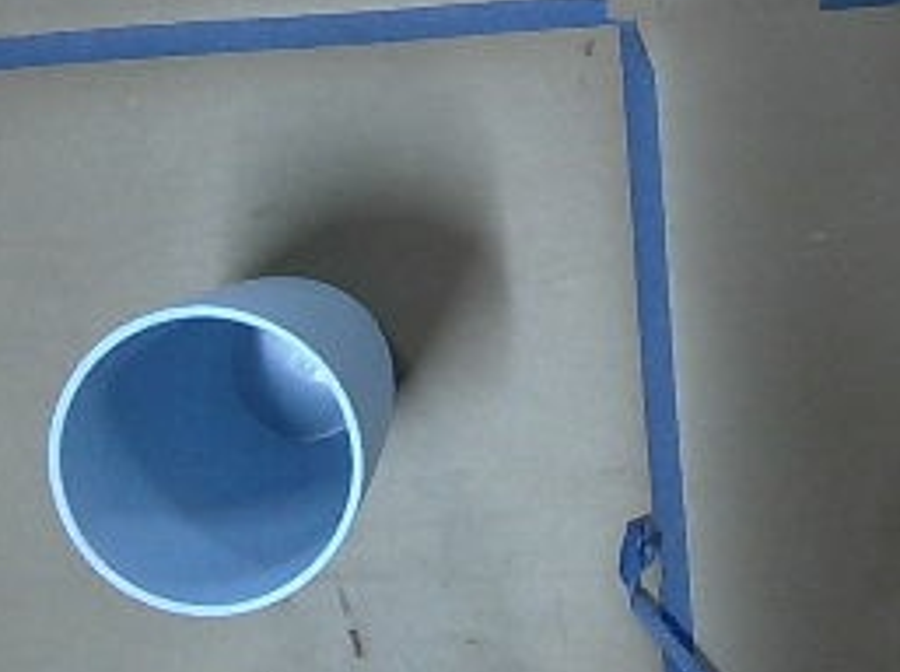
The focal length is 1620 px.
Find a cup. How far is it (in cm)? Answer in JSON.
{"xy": [218, 428], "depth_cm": 48.8}
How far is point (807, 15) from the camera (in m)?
0.489
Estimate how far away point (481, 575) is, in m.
0.509
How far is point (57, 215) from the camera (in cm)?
50.1
